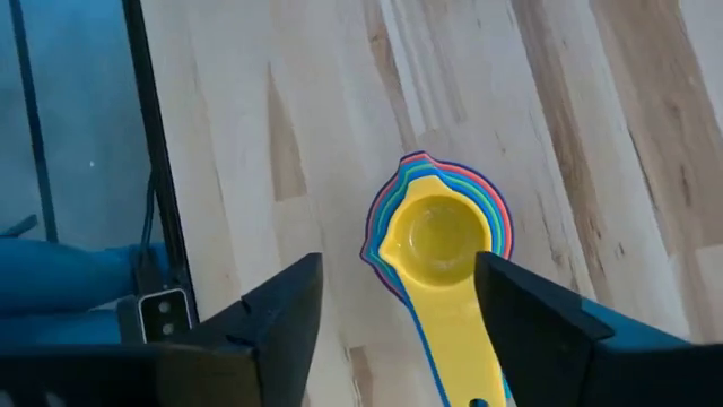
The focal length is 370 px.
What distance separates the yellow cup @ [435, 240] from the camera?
8.0in.
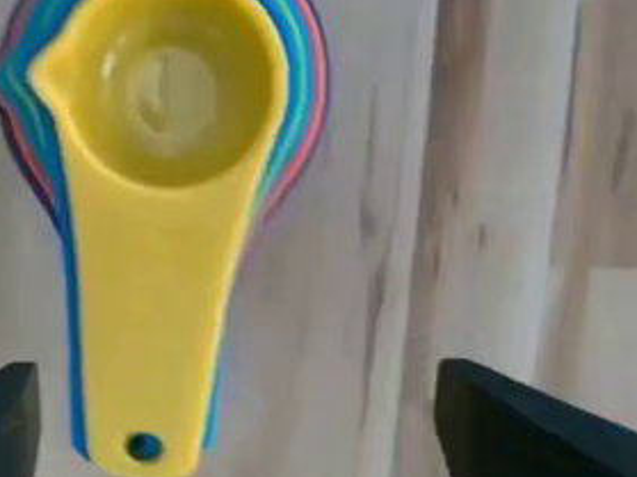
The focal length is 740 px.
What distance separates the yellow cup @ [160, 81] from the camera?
7.0in.
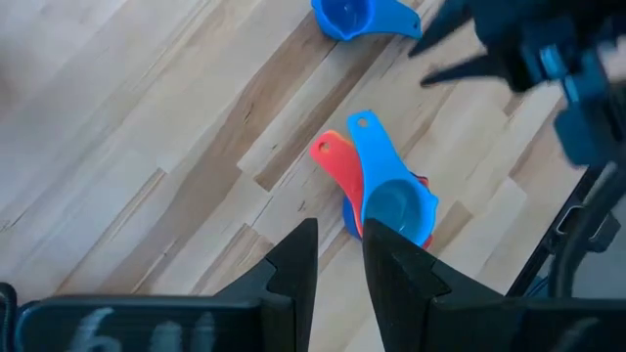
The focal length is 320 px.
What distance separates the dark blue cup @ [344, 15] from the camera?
13.2in.
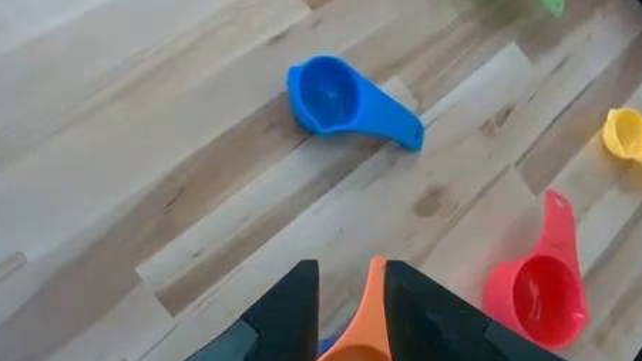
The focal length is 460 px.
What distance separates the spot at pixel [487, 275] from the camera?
16.2in.
